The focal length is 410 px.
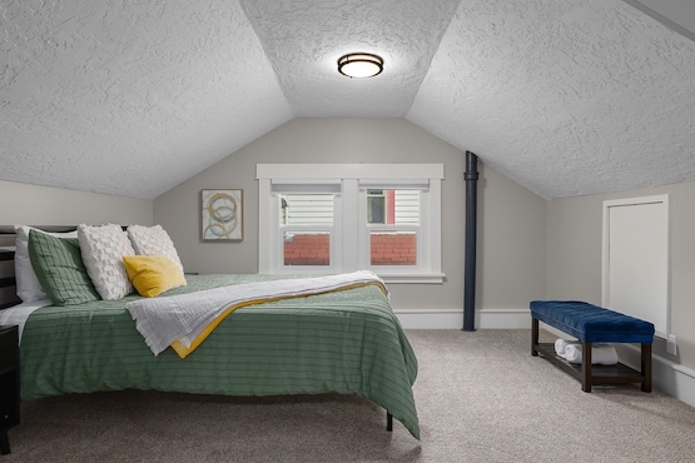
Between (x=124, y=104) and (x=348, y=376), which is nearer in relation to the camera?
(x=348, y=376)

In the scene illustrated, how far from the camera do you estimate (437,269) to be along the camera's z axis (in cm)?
433

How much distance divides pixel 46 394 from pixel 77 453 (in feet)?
1.10

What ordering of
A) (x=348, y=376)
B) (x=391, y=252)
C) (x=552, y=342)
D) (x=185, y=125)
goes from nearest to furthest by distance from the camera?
(x=348, y=376), (x=185, y=125), (x=552, y=342), (x=391, y=252)

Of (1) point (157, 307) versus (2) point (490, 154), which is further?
(2) point (490, 154)

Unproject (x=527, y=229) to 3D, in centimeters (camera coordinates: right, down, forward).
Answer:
(189, -2, 430)

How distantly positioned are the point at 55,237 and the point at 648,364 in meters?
3.79

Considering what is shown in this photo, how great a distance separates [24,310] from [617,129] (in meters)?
3.46

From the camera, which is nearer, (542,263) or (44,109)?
(44,109)

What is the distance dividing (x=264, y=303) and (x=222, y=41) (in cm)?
154

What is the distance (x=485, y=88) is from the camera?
2.83 meters

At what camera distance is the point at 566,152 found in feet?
10.00

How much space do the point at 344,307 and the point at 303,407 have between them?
74 centimetres

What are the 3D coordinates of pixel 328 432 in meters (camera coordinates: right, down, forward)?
(-0.10, 1.06, 2.18)

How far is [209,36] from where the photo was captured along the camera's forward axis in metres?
2.30

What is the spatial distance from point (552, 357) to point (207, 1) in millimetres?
3278

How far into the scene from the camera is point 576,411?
2415mm

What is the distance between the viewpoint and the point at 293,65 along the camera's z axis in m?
2.97

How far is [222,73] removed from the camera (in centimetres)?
271

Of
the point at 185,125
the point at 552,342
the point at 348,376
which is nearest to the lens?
the point at 348,376

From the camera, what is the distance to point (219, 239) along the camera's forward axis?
4312 mm

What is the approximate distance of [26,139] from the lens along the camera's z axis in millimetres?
2292

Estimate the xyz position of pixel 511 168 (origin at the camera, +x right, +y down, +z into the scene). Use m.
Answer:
(1.58, -0.61, 3.94)
